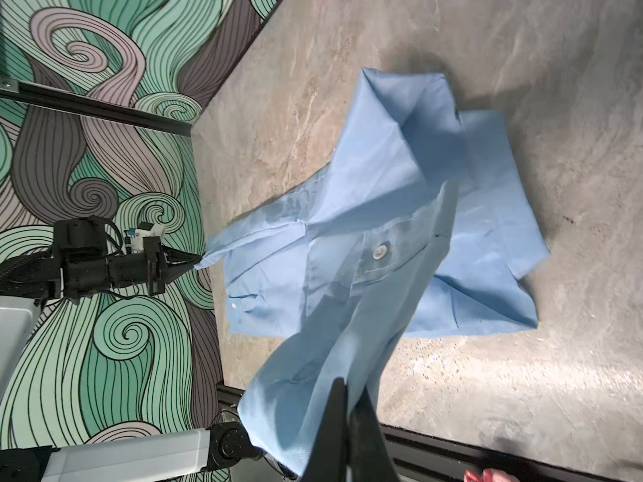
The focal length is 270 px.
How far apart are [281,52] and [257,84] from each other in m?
0.092

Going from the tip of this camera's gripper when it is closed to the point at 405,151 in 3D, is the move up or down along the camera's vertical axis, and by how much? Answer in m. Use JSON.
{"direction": "up", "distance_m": 0.143}

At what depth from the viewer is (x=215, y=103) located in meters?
0.739

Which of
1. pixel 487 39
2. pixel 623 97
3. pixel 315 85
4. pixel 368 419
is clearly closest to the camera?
pixel 368 419

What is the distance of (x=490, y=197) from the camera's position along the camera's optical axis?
247mm

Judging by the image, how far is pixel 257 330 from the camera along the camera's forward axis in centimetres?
60.9

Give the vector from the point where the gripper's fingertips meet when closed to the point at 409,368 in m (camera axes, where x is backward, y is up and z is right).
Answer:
(-0.263, -0.111, 0.111)

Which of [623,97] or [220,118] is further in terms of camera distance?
[220,118]

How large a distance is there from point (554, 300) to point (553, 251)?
4.4 cm

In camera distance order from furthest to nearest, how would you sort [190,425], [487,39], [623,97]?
1. [190,425]
2. [487,39]
3. [623,97]

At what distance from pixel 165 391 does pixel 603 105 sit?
95.5 cm

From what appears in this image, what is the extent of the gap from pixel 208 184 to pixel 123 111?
0.961ft

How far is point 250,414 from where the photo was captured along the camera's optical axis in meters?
0.127

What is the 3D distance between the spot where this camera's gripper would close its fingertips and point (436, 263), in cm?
6.5

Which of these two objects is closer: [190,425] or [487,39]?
[487,39]

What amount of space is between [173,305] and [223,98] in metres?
0.536

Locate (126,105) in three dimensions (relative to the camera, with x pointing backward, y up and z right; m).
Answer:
(-0.792, 0.348, -0.527)

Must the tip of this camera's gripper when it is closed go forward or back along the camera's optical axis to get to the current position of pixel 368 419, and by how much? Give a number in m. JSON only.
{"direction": "back", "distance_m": 0.022}

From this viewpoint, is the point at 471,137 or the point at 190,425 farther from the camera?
the point at 190,425

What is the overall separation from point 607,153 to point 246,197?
1.968ft

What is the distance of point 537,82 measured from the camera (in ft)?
0.784

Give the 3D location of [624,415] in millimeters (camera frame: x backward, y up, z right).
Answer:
(-207, -140, 258)

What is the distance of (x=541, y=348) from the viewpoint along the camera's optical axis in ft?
0.815

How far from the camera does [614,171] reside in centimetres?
20.4

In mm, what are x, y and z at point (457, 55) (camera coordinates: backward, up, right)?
(-291, 197, 156)

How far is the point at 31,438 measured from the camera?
1.951 ft

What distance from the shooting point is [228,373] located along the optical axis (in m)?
0.762
